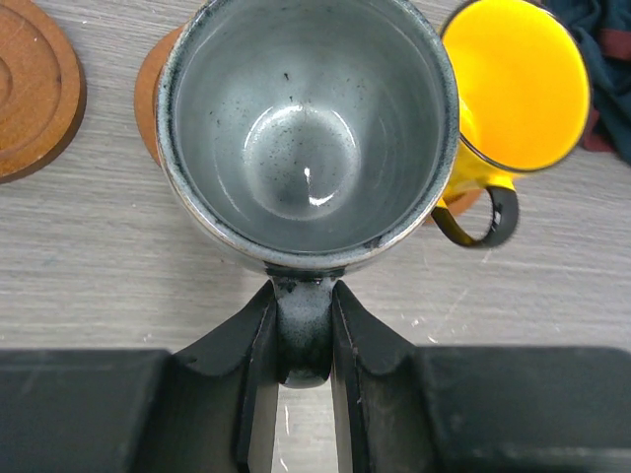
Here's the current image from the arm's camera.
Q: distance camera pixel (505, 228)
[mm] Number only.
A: 188
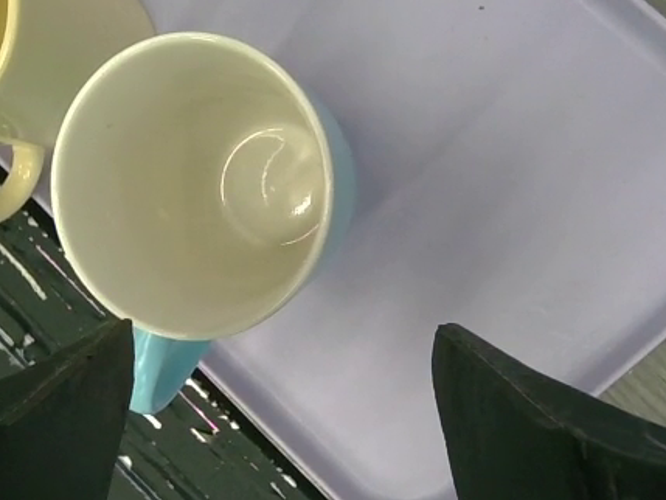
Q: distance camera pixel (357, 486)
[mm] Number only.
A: 270
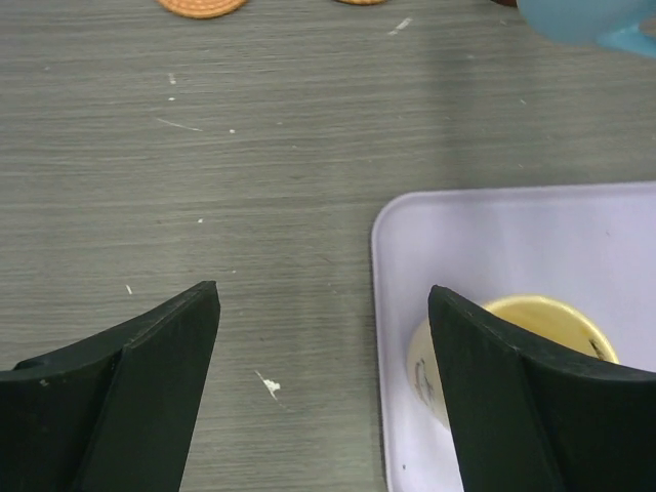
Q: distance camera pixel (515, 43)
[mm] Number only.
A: 318
